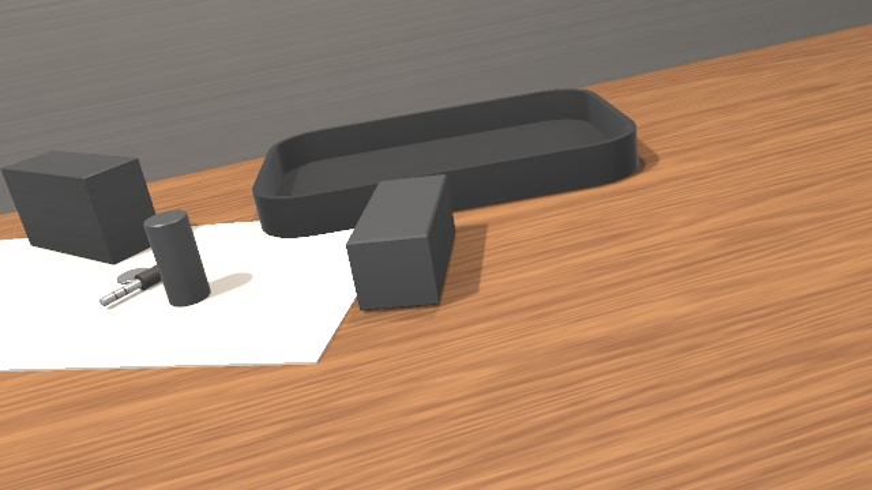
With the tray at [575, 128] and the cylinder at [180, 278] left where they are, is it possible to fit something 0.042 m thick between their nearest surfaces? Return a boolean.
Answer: true
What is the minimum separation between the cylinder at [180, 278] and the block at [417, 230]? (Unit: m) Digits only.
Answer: 0.111
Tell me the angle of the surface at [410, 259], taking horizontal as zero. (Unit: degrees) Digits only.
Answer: 90
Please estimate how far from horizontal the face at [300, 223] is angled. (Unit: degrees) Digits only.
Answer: 90
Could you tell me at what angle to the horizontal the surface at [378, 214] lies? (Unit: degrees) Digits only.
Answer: 0
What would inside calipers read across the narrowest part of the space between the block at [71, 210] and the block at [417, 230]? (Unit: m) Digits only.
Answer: 0.198
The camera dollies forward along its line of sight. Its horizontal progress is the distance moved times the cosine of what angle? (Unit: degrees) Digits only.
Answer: 23
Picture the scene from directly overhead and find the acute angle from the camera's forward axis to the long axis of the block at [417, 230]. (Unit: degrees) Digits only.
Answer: 10
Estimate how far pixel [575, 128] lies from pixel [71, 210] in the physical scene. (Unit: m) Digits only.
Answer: 0.435
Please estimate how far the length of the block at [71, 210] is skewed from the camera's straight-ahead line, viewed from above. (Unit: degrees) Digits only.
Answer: 51
